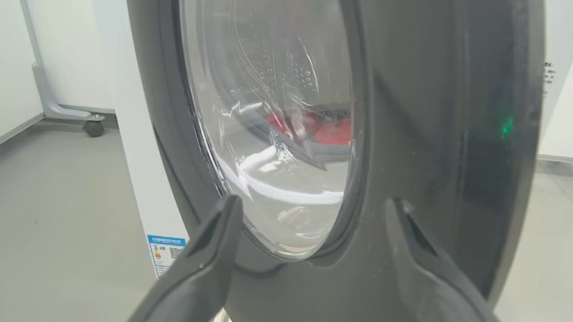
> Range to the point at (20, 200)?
94.5 cm
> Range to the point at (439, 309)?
6.9 cm
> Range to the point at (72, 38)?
113.8 cm
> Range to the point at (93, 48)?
114.3 cm
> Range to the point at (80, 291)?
69.6 cm
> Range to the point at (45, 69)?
119.8 cm
